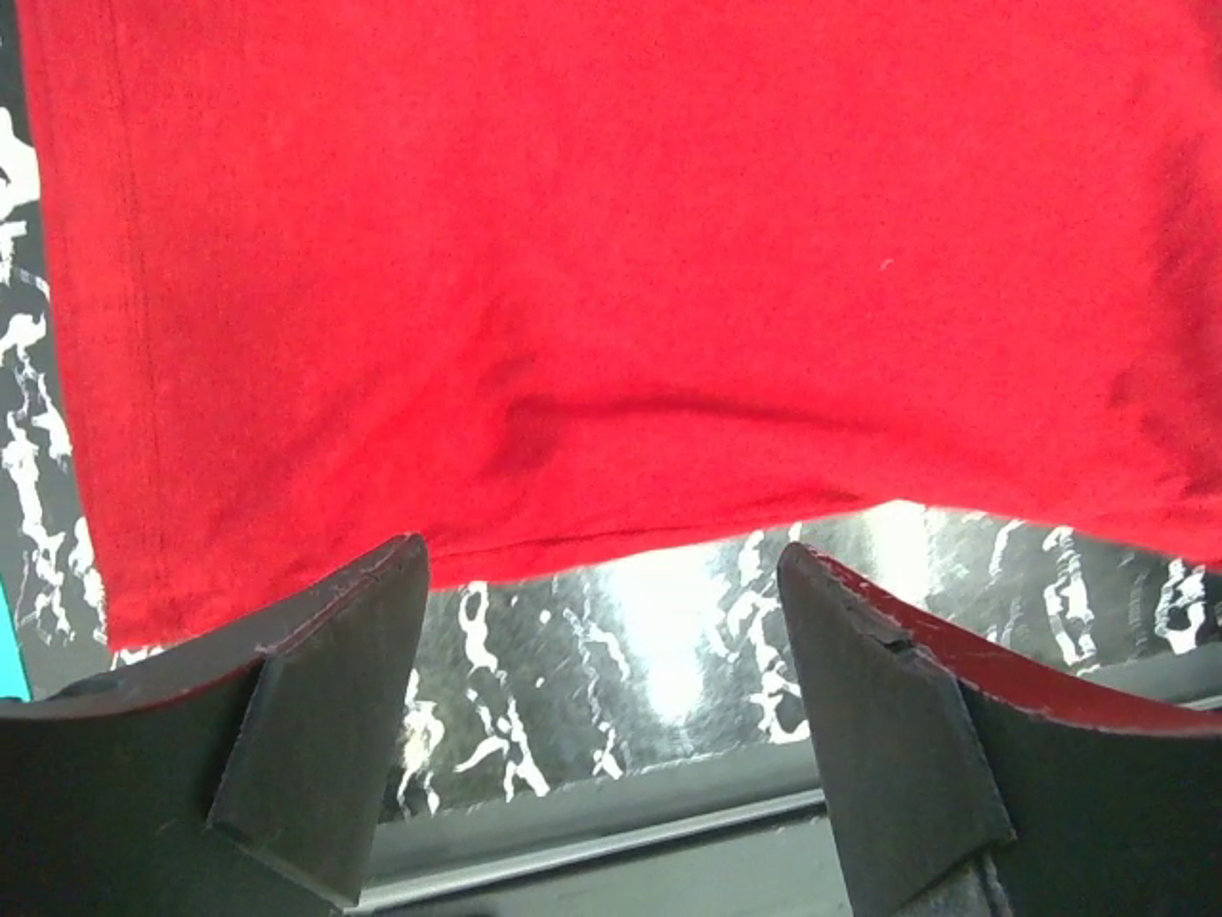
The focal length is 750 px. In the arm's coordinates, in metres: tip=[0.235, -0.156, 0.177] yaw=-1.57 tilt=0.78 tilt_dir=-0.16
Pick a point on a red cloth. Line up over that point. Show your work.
Red cloth: pixel (545, 285)
Going straight down, the gripper lands at: (546, 472)
Offset right in the picture ≈ -0.001 m
Offset up in the picture ≈ 0.076 m
Picture right, in the arm's axes = (cos(yaw), sin(yaw)) = (cos(-1.57), sin(-1.57)) = (0.001, -1.000)
Picture up, in the arm's axes = (-sin(yaw), cos(yaw)) = (1.000, 0.001)
Move = offset right × picture right + offset up × picture up = -0.001 × (0.001, -1.000) + 0.076 × (1.000, 0.001) = (0.076, 0.001) m
Target = tip + move = (0.235, -0.156) + (0.076, 0.001) = (0.311, -0.155) m
Distance to move = √(0.076² + 0.001²) = 0.076 m
Lined up to begin with (within 0.02 m)? 0.076 ≥ 0.02, so no
